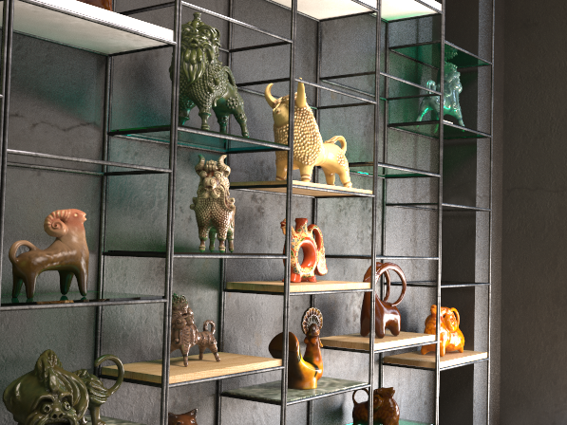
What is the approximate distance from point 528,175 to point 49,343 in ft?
8.44

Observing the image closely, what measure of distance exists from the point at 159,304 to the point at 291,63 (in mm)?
842

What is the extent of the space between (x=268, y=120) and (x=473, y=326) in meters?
1.54

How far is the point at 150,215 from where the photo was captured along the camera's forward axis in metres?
2.52

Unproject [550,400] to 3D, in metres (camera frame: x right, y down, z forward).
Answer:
(1.25, 0.89, 3.89)

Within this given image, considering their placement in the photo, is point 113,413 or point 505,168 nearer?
point 113,413

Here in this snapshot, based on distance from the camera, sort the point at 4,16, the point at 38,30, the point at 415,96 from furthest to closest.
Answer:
the point at 415,96
the point at 38,30
the point at 4,16

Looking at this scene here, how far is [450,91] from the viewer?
3.68 m

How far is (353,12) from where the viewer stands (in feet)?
10.1

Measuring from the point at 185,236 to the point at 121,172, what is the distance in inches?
15.0

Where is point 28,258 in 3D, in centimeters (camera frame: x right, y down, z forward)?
(-59, 11, 200)

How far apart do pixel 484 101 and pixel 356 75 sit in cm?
110

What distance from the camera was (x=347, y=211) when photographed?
3336 mm

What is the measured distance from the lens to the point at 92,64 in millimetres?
2351

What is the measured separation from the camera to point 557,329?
3880 mm

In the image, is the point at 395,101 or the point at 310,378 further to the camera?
the point at 395,101

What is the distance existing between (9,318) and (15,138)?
45 cm

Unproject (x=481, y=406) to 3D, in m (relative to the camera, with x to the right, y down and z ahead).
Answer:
(0.92, 0.90, 3.88)

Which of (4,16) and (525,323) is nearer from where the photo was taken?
(4,16)

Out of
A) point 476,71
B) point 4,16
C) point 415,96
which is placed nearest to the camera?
point 4,16

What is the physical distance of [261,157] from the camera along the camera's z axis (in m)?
2.92

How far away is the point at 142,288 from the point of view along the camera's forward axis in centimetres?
249

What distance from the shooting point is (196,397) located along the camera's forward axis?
8.74ft
